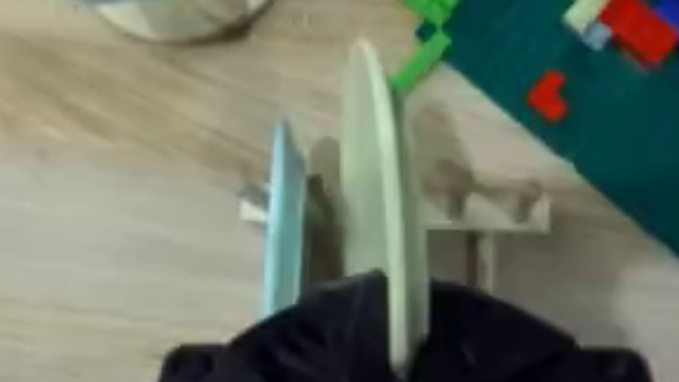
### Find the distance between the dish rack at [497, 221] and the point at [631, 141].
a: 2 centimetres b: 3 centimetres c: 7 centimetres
c

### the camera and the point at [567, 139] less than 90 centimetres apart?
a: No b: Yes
b

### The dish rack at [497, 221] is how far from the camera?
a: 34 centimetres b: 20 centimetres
a

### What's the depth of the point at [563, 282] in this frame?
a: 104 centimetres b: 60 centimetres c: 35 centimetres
c

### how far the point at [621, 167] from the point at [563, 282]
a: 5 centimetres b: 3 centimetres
a

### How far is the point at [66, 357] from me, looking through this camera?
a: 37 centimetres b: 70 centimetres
a

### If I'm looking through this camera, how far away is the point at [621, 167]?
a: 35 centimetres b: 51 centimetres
a

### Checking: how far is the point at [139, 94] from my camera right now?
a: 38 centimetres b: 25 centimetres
a

